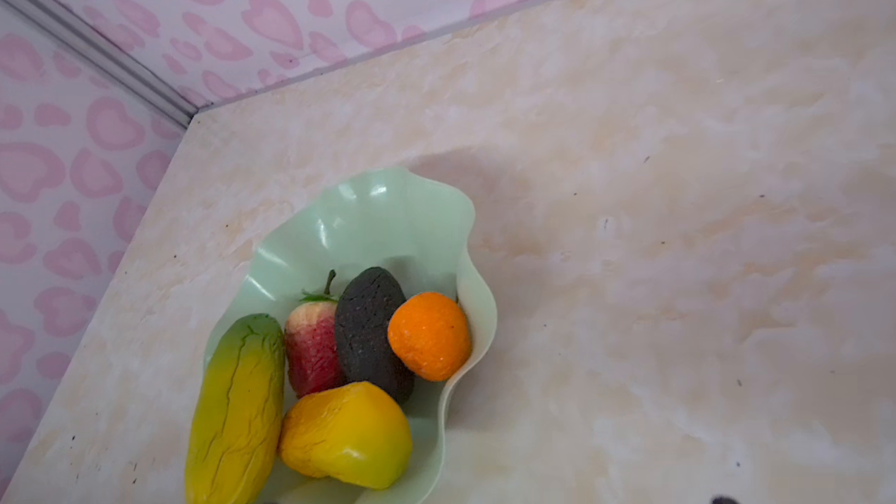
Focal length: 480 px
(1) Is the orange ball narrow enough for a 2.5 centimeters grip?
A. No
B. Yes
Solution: A.
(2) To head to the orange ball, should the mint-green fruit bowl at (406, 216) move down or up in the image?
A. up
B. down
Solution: B.
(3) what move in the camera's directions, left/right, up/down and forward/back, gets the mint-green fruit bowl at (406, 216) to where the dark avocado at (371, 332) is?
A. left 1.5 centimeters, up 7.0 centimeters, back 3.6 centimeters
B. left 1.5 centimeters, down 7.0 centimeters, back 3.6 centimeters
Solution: B.
